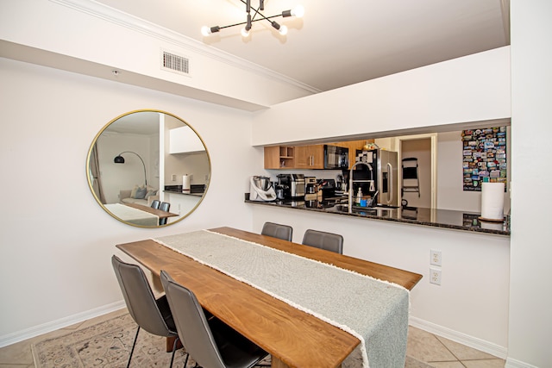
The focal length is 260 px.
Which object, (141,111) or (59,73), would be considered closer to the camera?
(59,73)

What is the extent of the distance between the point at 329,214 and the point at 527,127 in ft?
5.78

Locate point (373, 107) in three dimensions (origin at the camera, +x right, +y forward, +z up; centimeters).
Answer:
(96, 255, 75)

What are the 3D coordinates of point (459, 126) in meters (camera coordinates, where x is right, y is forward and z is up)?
(1.56, 2.21, 0.49)

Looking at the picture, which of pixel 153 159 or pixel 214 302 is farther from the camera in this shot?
pixel 153 159

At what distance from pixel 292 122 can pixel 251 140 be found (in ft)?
2.68

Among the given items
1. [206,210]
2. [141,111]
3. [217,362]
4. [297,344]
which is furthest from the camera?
[206,210]

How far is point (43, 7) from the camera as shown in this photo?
77.1 inches

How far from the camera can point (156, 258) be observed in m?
1.76

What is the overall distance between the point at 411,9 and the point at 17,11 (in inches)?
118

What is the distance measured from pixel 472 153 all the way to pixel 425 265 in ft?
9.14

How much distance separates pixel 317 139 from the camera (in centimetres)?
308

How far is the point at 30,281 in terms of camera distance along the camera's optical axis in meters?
2.18

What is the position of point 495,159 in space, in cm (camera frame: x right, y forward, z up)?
(318, 377, 35)

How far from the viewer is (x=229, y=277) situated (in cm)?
147

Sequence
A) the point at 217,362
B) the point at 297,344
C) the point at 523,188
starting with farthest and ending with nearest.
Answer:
the point at 523,188 > the point at 217,362 > the point at 297,344

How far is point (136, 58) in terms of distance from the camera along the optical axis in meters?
2.38

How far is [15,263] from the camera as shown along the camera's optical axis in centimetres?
212

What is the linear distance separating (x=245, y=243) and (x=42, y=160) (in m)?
1.88

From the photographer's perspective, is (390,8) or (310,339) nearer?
(310,339)

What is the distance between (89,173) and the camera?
7.97 feet

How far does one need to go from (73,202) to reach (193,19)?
1994 millimetres

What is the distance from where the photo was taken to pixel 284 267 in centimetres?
159
